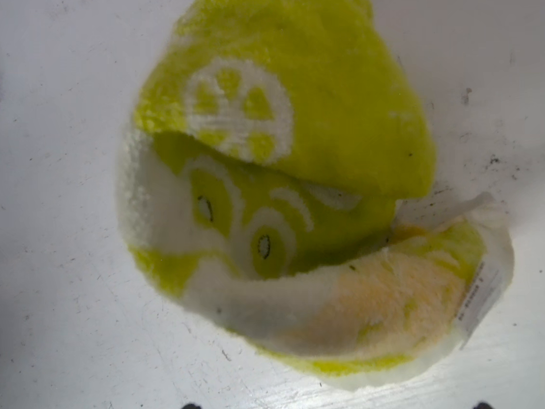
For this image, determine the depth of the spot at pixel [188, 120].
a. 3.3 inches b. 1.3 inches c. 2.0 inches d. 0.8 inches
a. 3.3 inches
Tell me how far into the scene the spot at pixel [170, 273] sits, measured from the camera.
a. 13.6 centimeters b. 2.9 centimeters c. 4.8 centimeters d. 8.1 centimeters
d. 8.1 centimeters
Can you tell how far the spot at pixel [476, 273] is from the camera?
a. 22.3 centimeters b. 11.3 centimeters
b. 11.3 centimeters
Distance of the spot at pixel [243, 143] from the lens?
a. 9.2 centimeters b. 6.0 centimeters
a. 9.2 centimeters
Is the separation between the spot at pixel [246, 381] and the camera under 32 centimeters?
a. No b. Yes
b. Yes
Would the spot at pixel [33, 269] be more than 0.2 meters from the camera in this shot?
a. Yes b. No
a. Yes
